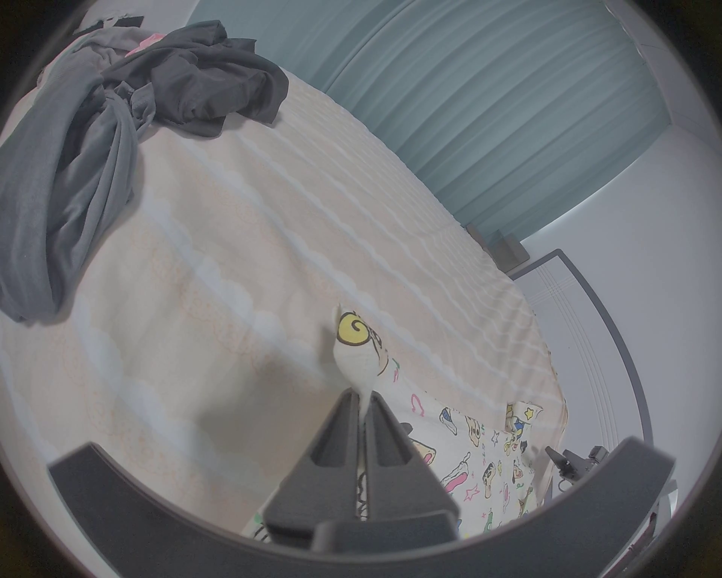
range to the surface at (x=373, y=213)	29.5cm
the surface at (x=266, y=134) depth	22.1cm
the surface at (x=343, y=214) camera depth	23.8cm
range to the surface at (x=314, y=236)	18.2cm
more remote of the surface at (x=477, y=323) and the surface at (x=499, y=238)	the surface at (x=499, y=238)
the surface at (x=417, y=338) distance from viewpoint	21.1cm
